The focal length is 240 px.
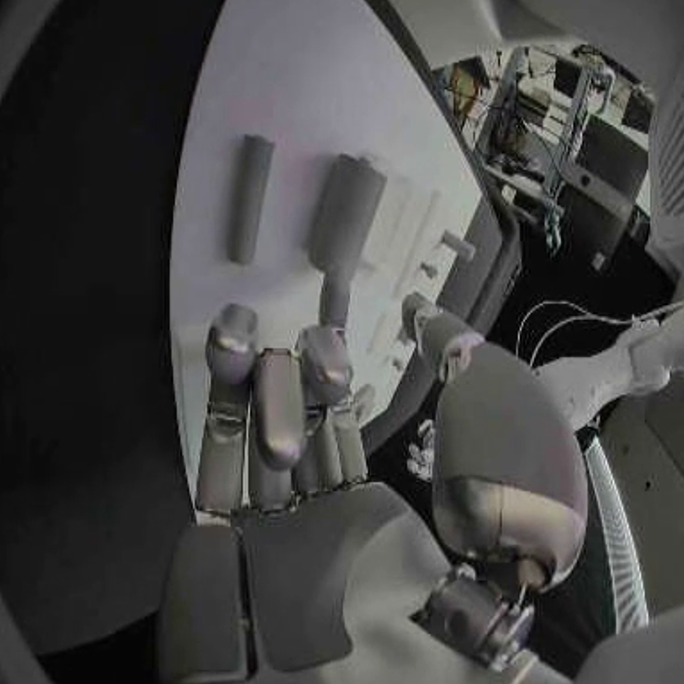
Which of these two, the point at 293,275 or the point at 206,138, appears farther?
the point at 293,275

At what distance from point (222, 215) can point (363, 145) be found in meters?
0.099

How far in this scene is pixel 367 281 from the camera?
0.735 ft

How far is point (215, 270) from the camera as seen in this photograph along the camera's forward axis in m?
0.121

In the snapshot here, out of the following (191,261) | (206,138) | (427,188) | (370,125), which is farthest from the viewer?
(427,188)

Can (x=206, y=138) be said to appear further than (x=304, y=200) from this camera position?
No

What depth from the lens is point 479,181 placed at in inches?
11.66

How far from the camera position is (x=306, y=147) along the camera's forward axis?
4.66 inches

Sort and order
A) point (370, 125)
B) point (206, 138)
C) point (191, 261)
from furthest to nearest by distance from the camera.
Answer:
point (370, 125), point (191, 261), point (206, 138)

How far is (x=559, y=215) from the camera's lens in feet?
2.251

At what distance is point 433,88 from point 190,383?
259 mm

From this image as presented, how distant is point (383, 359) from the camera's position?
347 mm

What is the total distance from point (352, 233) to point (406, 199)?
0.322ft

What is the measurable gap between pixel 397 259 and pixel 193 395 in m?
0.210

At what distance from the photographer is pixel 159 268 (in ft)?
0.331

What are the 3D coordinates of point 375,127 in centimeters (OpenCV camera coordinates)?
(2.1, -11.9, 13.9)

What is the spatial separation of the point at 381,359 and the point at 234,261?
25.8 centimetres

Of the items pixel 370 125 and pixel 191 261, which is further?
pixel 370 125

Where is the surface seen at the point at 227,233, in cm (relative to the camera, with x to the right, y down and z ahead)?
(-6.1, -4.6, 11.5)

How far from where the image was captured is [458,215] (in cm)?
29.1

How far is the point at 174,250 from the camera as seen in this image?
3.91 inches

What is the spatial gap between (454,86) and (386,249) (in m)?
1.365

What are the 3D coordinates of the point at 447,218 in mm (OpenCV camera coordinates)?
(134, -129, 274)
